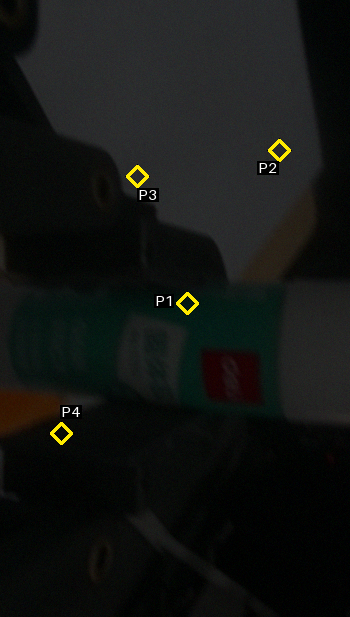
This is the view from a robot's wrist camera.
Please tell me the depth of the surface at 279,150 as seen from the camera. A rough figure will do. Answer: Roughly 51 cm
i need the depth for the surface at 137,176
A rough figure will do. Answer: Roughly 37 cm
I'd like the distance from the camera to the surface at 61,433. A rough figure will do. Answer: Roughly 8 cm
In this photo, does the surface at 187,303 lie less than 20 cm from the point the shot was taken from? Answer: Yep
